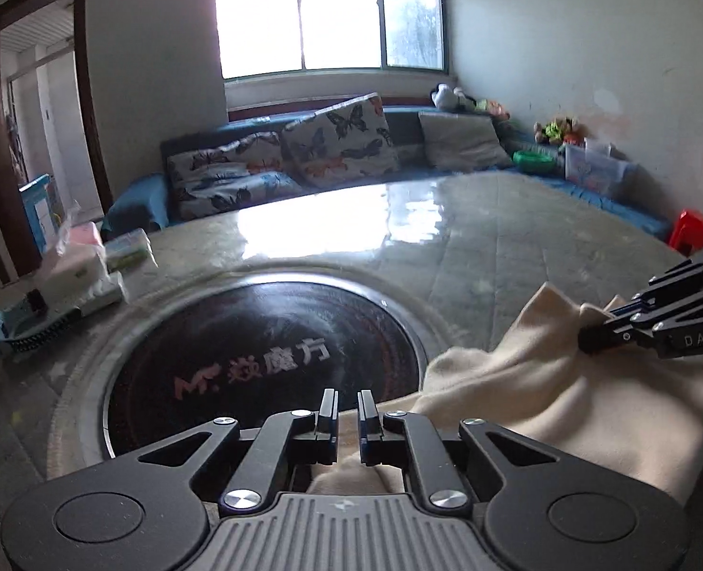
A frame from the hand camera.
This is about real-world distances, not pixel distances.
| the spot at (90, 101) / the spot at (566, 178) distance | 9.2 ft |
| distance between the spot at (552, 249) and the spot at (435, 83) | 9.9 ft |
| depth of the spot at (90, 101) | 4.4 ft |
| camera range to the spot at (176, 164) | 5.2 ft |
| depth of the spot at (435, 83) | 9.0 ft |
